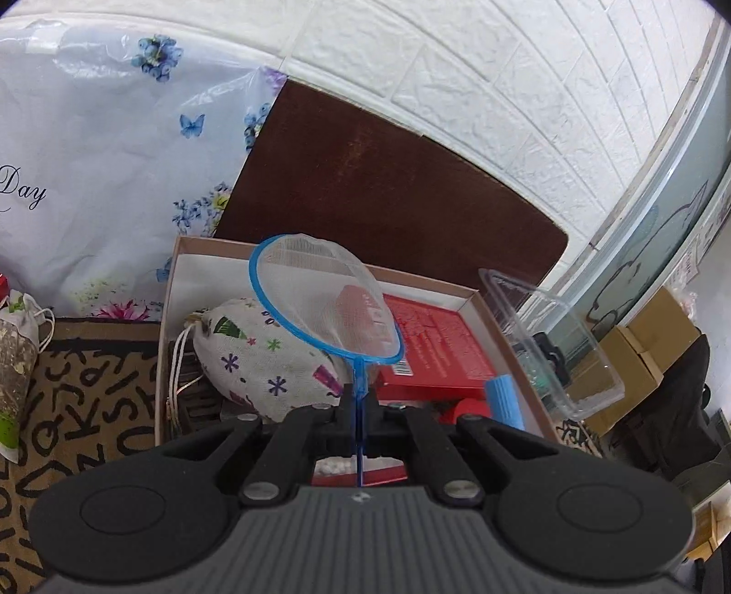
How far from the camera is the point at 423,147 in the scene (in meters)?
0.27

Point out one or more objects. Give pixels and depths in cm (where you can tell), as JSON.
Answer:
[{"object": "blue-rimmed mesh net", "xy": [327, 297]}, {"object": "letter-print cloth", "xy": [82, 389], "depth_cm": 20.0}, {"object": "floral plastic bag", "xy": [114, 160], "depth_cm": 17.6}, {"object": "dark brown board", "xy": [389, 182], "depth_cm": 28.7}]

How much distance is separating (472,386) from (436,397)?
0.04 m

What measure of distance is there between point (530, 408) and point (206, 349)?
0.916 ft

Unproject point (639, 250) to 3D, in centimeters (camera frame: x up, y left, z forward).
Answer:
(17.7, -83.1, 74.7)

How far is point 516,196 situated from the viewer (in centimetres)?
35.9

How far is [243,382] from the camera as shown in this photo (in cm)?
19.7

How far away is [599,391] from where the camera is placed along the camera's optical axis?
1.557ft

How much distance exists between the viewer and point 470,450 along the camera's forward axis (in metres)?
0.08

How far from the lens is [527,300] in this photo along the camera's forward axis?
20.54 inches

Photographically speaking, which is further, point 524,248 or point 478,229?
point 524,248

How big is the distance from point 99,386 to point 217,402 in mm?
112

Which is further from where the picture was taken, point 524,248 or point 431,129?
point 524,248

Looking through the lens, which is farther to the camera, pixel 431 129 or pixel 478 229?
pixel 478 229

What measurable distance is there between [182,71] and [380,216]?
0.21 metres

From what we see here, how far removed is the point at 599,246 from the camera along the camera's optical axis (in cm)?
60.8

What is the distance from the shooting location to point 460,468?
2.59 inches

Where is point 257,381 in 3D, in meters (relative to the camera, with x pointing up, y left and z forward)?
(-0.043, 0.062, 0.195)
